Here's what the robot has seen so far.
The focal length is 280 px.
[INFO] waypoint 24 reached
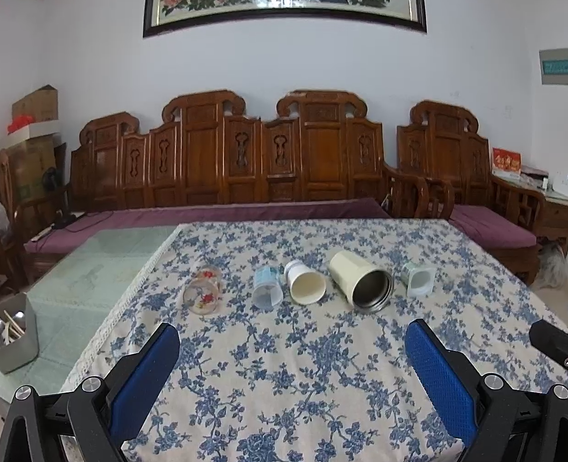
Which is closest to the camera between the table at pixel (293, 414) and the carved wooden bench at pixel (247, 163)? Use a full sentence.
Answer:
For the table at pixel (293, 414) versus the carved wooden bench at pixel (247, 163), closer to the camera is the table.
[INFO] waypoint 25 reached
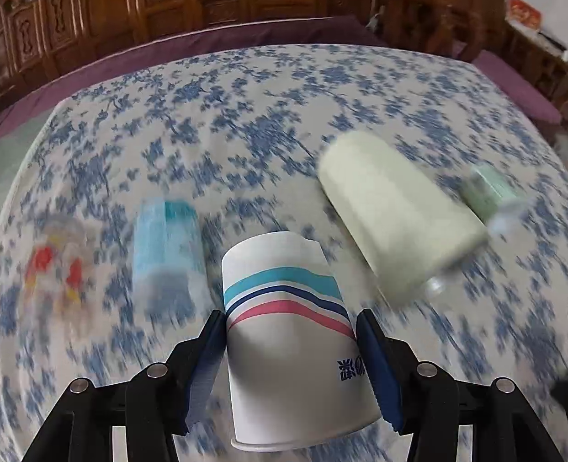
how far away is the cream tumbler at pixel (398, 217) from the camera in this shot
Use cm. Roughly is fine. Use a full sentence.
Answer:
Seen from the camera, the cream tumbler at pixel (398, 217) lies at a depth of 17 cm.
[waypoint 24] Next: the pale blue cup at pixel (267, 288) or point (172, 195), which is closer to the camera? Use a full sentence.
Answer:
Of the pale blue cup at pixel (267, 288) and point (172, 195), the lower depth value goes to the pale blue cup at pixel (267, 288).
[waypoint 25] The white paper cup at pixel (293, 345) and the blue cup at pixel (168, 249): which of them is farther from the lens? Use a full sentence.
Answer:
Of the white paper cup at pixel (293, 345) and the blue cup at pixel (168, 249), the one with the larger depth is the blue cup.
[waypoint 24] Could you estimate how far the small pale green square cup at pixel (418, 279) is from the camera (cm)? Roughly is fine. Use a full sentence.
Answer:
The range from the camera to the small pale green square cup at pixel (418, 279) is 53 cm.
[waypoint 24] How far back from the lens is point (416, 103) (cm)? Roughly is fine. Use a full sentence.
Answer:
In camera coordinates, point (416, 103) has a depth of 150 cm.
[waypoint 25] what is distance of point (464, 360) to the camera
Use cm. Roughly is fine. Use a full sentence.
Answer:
In camera coordinates, point (464, 360) has a depth of 18 cm.
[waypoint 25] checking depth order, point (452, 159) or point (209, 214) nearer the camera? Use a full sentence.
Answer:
Looking at point (452, 159) and point (209, 214), the camera sits closer to point (209, 214).
